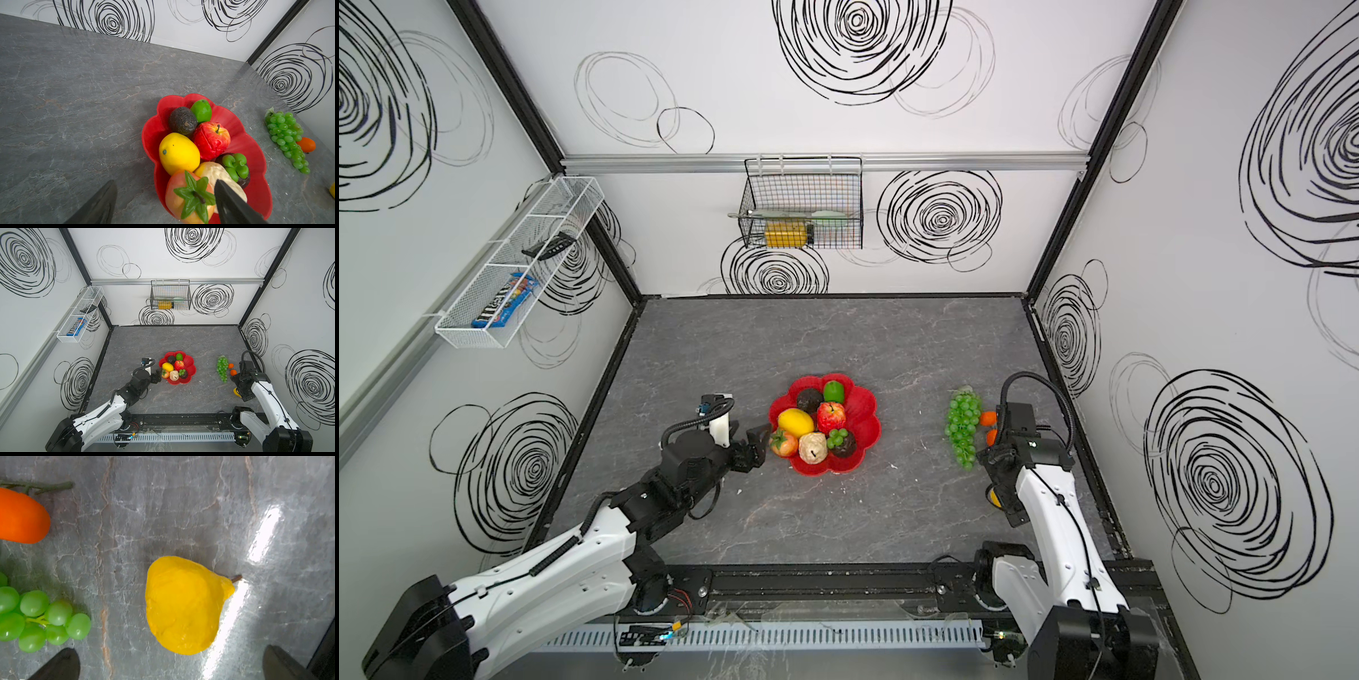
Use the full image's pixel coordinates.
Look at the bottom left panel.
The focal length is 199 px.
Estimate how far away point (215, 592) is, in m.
0.115
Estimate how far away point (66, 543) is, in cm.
15.8
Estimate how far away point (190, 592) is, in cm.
10.8
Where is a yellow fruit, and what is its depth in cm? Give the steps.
Position in the image: (185, 607)
Edge pixels: (145, 591), (219, 621)
Apparent size = √((219 - 145)² + (621 - 591)²) = 80 px
Physical size ≈ 4.6 cm
Depth = focal length × physical size / apparent size = 199 × 4.6 / 80 = 11.4 cm
